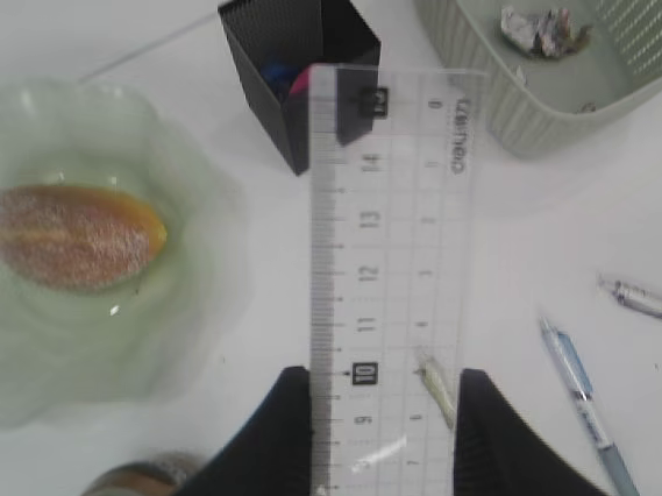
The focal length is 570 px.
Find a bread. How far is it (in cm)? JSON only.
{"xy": [68, 238], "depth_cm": 35.1}
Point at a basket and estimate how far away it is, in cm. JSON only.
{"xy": [647, 41], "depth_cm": 43.4}
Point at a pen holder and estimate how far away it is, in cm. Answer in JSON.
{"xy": [293, 34], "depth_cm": 38.9}
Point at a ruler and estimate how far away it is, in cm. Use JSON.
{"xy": [391, 191], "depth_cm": 10.5}
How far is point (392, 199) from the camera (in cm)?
10.6
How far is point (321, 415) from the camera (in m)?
0.102
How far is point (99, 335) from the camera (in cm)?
39.4
